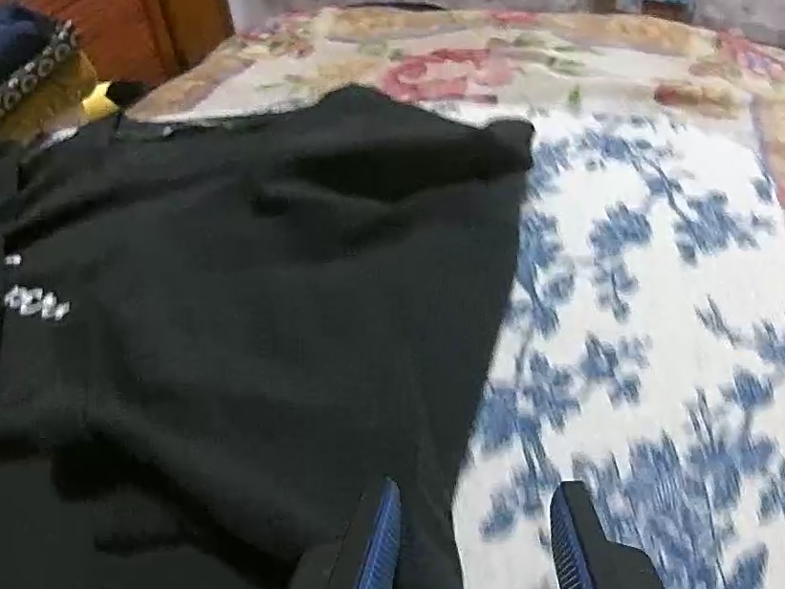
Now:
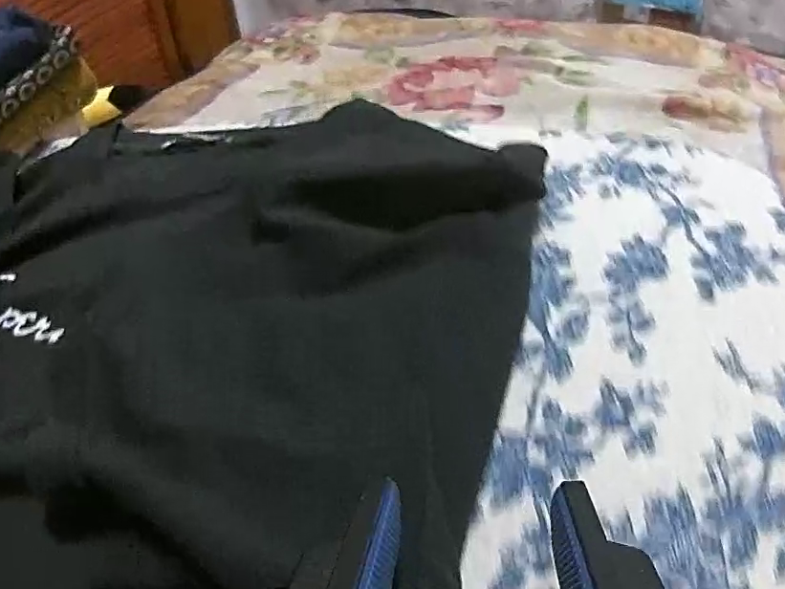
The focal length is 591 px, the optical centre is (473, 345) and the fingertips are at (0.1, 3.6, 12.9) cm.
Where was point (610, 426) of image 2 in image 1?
[595, 378]
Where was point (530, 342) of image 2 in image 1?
[518, 302]
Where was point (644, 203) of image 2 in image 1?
[629, 174]
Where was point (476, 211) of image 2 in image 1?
[466, 181]
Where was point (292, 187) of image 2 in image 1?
[289, 164]
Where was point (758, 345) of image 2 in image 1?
[739, 304]
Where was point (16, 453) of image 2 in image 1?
[23, 419]
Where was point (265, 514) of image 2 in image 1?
[264, 463]
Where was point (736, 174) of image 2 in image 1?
[720, 149]
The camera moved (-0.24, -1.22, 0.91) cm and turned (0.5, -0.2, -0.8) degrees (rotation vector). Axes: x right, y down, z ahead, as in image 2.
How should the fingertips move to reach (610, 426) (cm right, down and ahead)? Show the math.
Same point in image 1: (595, 378)
Lens distortion: small
Without the rotation = (595, 378) rotated by (-0.5, 0.2, 0.8) degrees = (597, 385)
Parallax in y = 385 - 426 = -41 px
Pixels from centre = 385 - 345 = 40 px
Depth = (focal length * move down - pixels from centre * move ahead) / parallax = (591 * (-1.22) - 40 * 0.91) / (-41) = (-721.02 - 36.4) / (-41) = -757.42 / (-41) = 18.5 cm
Right of the camera = (x - centre x) * depth / focal length = (610 - 473) * 18.5 / 591 = 4.3 cm
Down from the camera = (y - centre y) * depth / focal length = (426 - 345) * 18.5 / 591 = 2.5 cm
Offset = (right, down, depth) - fingertips = (4.3, 2.5, 18.5) - (0.1, 3.6, 12.9) = (4.2, -1.1, 5.6) cm
Is that point where the fingertips would close? no
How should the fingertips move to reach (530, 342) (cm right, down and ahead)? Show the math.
Same point in image 1: (518, 302)
Lens distortion: small
Without the rotation = (518, 302) rotated by (-0.5, 0.2, 0.8) degrees = (521, 308)
Parallax in y = 308 - 342 = -34 px
Pixels from centre = 308 - 345 = -37 px
Depth = (focal length * move down - pixels from centre * move ahead) / parallax = (591 * (-1.22) - (-37) * 0.91) / (-34) = (-721.02 - (-33.67)) / (-34) = -687.35 / (-34) = 20.2 cm
Right of the camera = (x - centre x) * depth / focal length = (530 - 473) * 20.2 / 591 = 1.9 cm
Down from the camera = (y - centre y) * depth / focal length = (342 - 345) * 20.2 / 591 = -0.1 cm
Offset = (right, down, depth) - fingertips = (1.9, -0.1, 20.2) - (0.1, 3.6, 12.9) = (1.8, -3.7, 7.3) cm
Is that point where the fingertips would close? no
